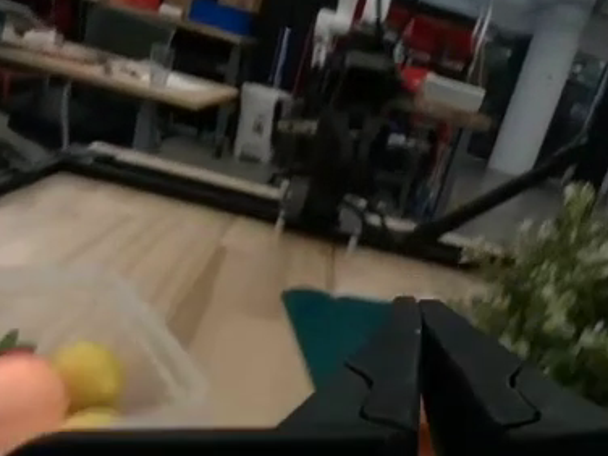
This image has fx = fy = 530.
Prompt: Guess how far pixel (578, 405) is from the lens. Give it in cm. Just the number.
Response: 5.9

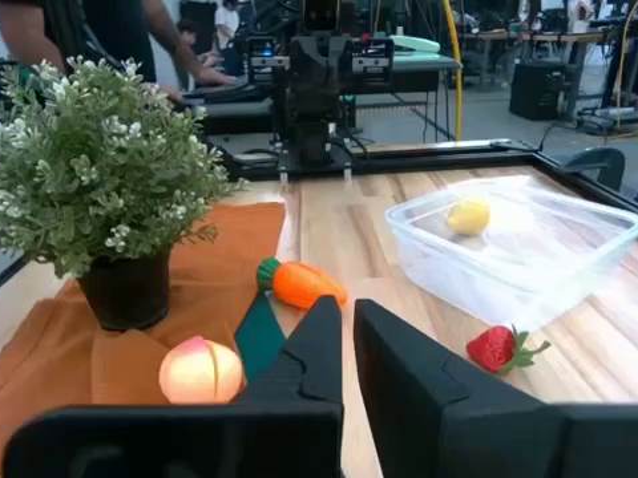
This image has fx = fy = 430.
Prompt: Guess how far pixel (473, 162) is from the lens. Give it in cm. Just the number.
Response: 75.9

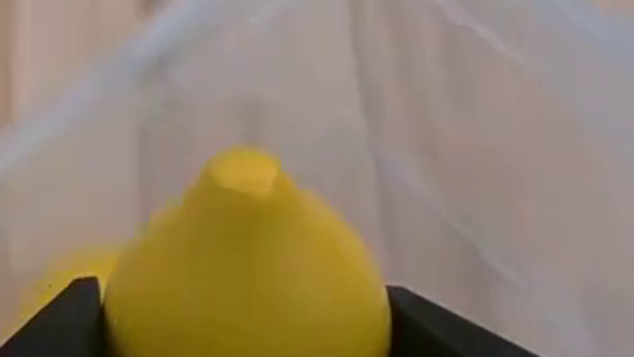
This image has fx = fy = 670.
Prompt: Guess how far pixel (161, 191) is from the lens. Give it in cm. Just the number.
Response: 19.7

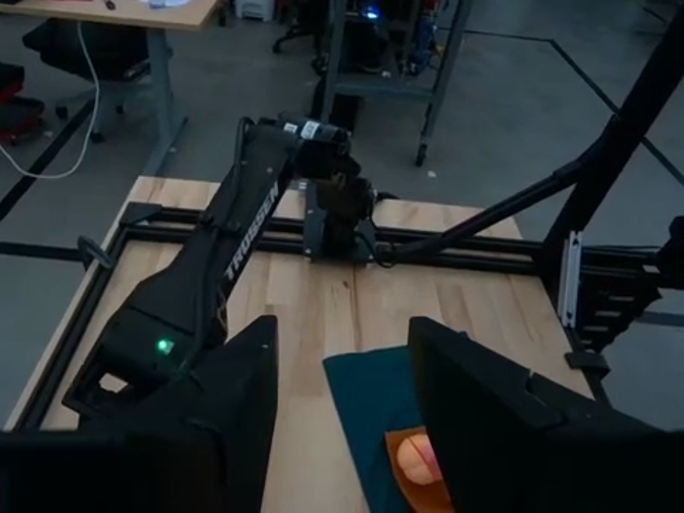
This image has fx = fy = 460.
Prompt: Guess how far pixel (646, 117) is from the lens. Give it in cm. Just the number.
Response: 63.7

